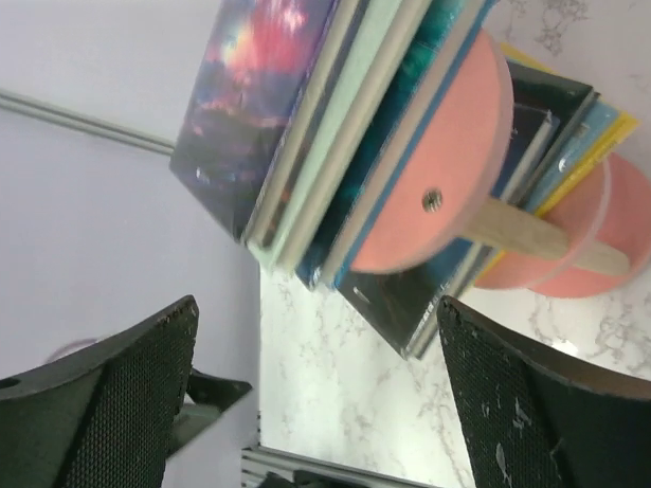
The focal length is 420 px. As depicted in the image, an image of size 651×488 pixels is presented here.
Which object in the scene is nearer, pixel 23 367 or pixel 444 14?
pixel 444 14

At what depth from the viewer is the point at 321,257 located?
26.1cm

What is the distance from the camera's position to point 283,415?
885mm

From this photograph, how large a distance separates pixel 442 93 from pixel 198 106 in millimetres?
170

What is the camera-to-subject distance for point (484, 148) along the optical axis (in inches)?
8.46

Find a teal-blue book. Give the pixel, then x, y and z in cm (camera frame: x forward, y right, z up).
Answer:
[423, 76], at (22.1, 5.3, 8.9)

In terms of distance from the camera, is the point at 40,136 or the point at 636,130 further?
the point at 40,136

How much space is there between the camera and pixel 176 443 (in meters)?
0.423

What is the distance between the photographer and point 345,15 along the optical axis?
20.2cm

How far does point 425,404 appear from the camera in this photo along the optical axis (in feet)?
2.061

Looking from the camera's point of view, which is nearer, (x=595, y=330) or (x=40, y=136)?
(x=595, y=330)

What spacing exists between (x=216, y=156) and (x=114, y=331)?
2.447ft

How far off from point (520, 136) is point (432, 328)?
6.41 inches

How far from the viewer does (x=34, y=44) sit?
69.9cm

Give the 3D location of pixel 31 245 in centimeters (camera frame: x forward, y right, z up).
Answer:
(79.6, -57.7, -0.2)

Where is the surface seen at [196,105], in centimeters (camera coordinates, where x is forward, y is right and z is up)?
(29.8, -9.4, 10.1)

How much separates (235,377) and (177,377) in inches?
37.82

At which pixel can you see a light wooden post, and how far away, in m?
(524, 230), 0.280 m

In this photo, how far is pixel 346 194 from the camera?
25.1cm
